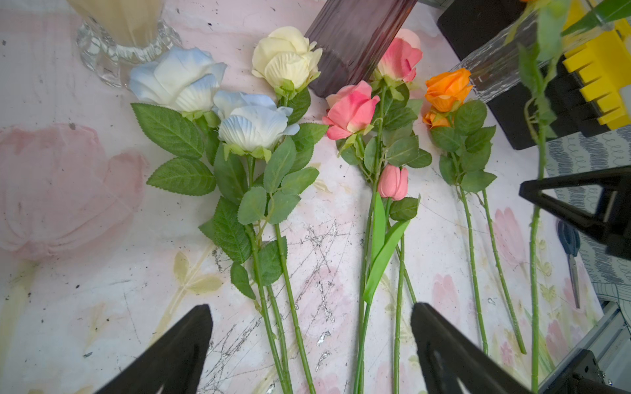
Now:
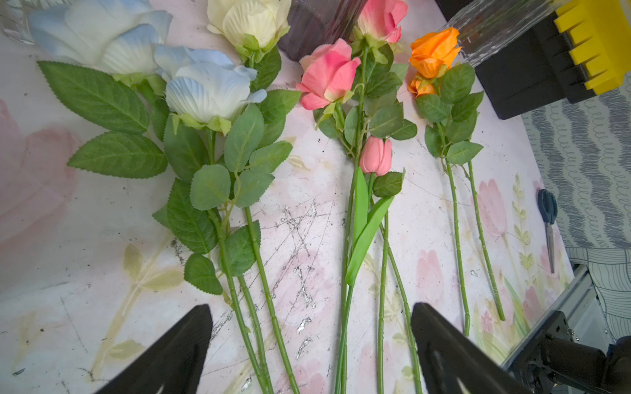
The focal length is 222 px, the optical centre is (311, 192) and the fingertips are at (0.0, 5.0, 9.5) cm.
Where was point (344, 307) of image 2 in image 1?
[362, 324]
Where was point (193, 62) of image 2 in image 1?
[246, 104]
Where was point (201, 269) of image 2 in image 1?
[240, 276]
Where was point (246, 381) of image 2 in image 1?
[270, 386]
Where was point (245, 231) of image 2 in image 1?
[274, 245]
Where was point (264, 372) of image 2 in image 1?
[287, 379]
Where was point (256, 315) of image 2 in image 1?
[281, 323]
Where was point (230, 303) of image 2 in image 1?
[260, 310]
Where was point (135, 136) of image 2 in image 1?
[194, 161]
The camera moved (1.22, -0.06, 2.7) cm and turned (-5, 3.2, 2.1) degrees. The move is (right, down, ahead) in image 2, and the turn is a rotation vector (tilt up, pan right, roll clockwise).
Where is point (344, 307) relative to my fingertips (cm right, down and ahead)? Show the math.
Match in image 1: (362, 324)
Lens distortion: small, but non-square pixels can throw off triangulation
Depth ≈ 24.1 cm
Right of the camera ≈ 3.6 cm
Down from the camera ≈ 11.8 cm
From the fingertips = (right, down, depth) - fingertips = (3.6, 11.8, 24.1) - (0.0, 5.0, 9.5) = (3.6, 6.8, 14.6) cm
Would the fingertips close on that exact spot? no
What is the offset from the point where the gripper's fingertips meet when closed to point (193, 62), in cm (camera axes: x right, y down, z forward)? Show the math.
Match in image 1: (246, 104)
Lens distortion: small
Corrected for the turn = (246, 104) rotated by (5, -3.2, -2.1) degrees = (226, 82)
Disparity in x = 226 - 193 = 33 px
Pixels from centre = 226 - 311 = -85 px
Depth = (focal length · move right - pixels from centre · move ahead) / disparity = (222 · 1.22 - (-85) · 2.7) / 33 = (270.84 - (-229.5)) / 33 = 500.34 / 33 = 15.2 cm
Right of the camera ≈ -8.1 cm
Down from the camera ≈ -8.3 cm
From the fingertips = (right, down, depth) - fingertips = (-8.1, -8.3, 15.2) - (0.0, 5.0, 9.5) = (-8.1, -13.3, 5.7) cm
Would the fingertips close on that exact spot? no
